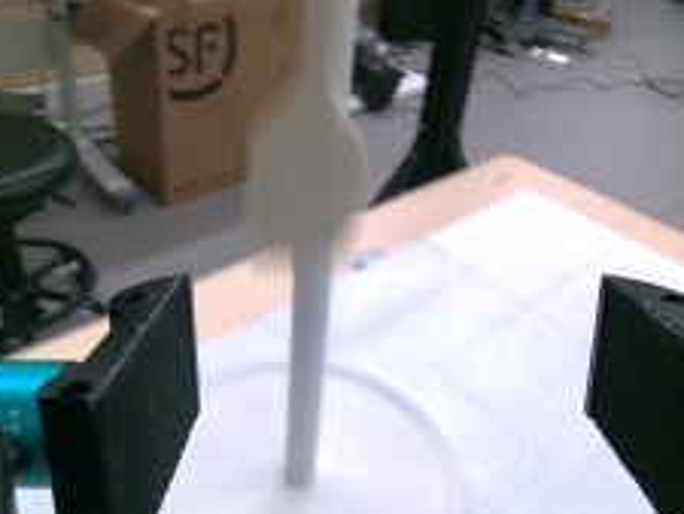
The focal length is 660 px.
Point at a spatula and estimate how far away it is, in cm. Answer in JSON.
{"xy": [305, 159], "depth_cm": 27.7}
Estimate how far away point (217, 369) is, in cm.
49.5
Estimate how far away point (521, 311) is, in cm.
59.3
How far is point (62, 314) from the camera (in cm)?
130.4
